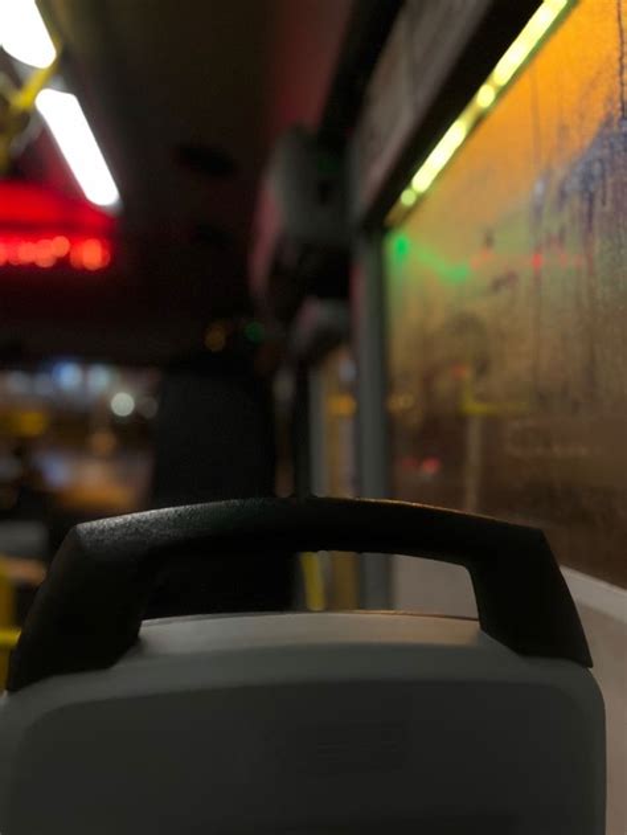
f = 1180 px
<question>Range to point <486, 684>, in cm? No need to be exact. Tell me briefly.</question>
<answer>The distance from the camera to point <486, 684> is 76 centimeters.</answer>
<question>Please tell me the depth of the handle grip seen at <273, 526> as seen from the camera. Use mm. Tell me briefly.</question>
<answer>The camera is separated from the handle grip seen at <273, 526> by 759 millimeters.</answer>
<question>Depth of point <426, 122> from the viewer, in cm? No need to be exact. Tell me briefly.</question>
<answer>From the viewpoint of this photo, point <426, 122> is 112 centimeters away.</answer>
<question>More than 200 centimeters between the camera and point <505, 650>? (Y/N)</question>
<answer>N.</answer>
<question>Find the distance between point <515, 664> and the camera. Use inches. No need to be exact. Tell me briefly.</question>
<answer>From the viewpoint of this photo, point <515, 664> is 30 inches away.</answer>
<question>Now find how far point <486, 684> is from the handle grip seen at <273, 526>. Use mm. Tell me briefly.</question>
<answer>The straight-line distance between the handle grip seen at <273, 526> and point <486, 684> is 170 millimeters.</answer>
